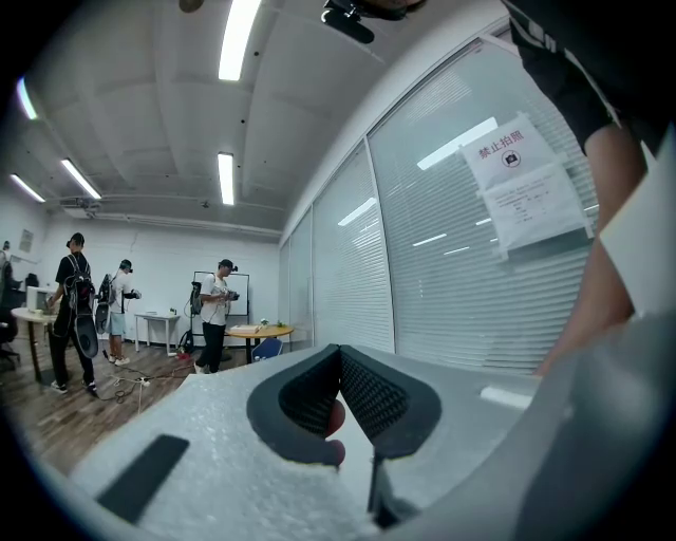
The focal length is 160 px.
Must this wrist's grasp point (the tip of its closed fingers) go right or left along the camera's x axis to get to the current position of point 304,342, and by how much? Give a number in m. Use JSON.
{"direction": "left", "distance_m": 0.430}

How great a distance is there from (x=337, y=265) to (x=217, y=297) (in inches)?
66.13

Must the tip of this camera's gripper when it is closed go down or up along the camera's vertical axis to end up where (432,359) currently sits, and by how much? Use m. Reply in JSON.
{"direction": "down", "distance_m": 0.343}

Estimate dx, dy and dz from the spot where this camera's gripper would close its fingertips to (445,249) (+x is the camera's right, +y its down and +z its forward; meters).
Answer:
(0.427, -0.123, 0.470)

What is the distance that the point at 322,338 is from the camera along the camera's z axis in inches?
56.68

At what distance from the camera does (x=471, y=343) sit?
0.45m

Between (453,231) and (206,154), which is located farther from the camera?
(206,154)

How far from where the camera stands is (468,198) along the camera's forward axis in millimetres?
491

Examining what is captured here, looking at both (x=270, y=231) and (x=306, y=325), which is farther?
(x=270, y=231)

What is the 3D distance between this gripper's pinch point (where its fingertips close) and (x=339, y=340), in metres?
1.20

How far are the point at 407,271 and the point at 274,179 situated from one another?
334.0 cm

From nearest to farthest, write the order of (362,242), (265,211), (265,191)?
(362,242)
(265,191)
(265,211)

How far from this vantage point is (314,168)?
205.5cm

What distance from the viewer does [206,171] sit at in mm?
2410

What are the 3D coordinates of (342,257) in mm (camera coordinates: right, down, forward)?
(33, -76, 1235)

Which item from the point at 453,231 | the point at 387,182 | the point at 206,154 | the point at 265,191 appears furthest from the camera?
the point at 265,191

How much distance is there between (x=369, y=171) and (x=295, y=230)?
1.83 meters

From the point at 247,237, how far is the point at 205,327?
2.52 meters

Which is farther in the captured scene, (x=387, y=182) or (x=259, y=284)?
(x=259, y=284)

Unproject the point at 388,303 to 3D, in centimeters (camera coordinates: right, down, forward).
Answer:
(25.9, 19.3, 80.2)

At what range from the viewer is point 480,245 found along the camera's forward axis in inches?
18.17

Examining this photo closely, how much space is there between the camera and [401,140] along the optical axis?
0.78 meters

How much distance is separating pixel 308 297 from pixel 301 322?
434 millimetres

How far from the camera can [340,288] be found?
1225mm

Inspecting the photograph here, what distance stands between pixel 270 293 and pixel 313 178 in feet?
8.91

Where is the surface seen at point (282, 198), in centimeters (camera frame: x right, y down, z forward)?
(-135.0, -166.7, 357.2)

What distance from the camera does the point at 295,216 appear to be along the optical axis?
2630 mm
